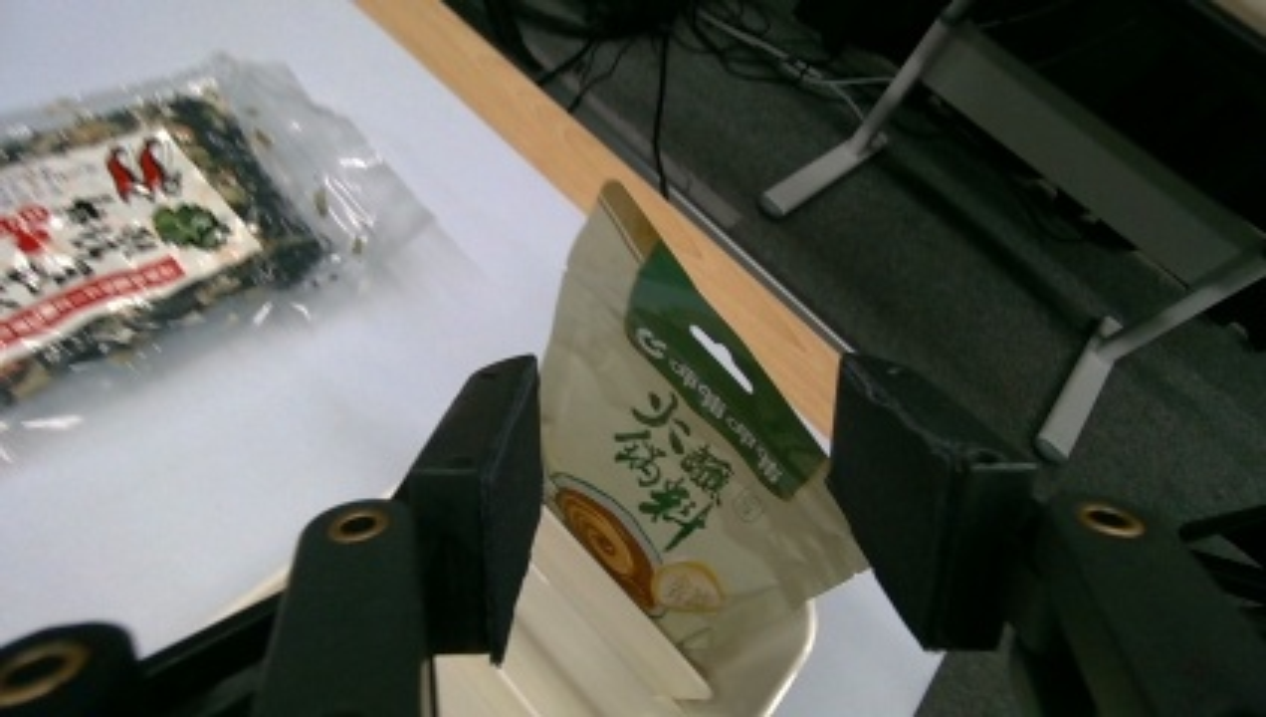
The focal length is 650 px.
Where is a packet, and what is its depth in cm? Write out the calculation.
Position in the image: (688, 494)
Endpoints: (556, 308), (789, 612)
Size in the image = √((789 - 556)² + (612 - 308)²) = 383 px
Physical size ≈ 12.7 cm
Depth = focal length · physical size / size in the image = 650 · 12.7 / 383 = 21.6 cm
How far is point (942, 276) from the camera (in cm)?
152.8
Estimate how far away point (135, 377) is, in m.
0.29
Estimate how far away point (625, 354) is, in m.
0.20
